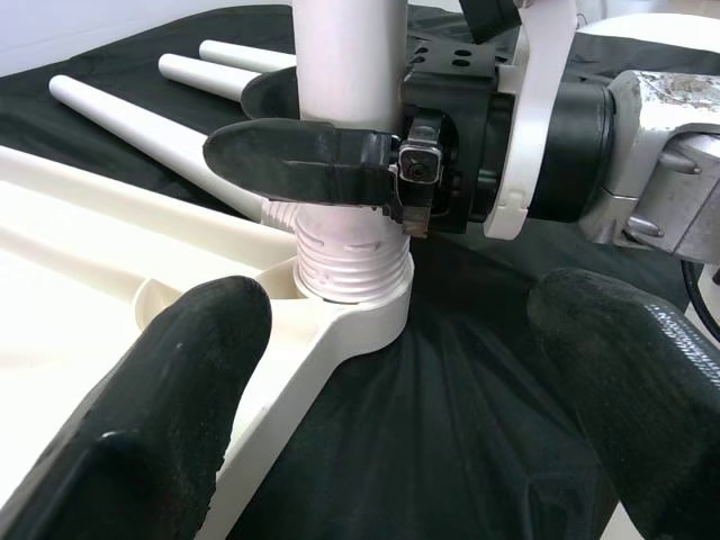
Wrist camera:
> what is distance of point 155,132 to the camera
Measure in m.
About 0.32 m.
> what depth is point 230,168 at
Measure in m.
About 0.15 m.
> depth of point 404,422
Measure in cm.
About 21 cm.
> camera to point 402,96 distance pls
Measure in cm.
About 14 cm.
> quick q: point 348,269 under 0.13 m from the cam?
No.
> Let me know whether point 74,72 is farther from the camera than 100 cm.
No.
